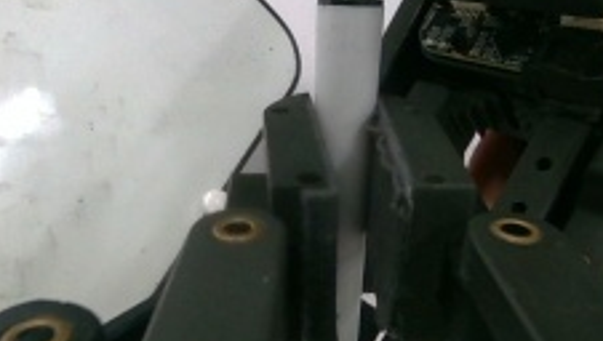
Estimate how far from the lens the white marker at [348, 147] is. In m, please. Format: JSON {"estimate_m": 0.107}
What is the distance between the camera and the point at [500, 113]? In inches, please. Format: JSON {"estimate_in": 5.8}
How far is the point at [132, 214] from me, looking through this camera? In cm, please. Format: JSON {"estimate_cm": 21.6}
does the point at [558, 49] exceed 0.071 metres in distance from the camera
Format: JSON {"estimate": true}
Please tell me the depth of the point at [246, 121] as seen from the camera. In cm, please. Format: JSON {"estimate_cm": 26.5}
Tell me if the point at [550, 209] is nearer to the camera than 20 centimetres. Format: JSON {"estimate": true}
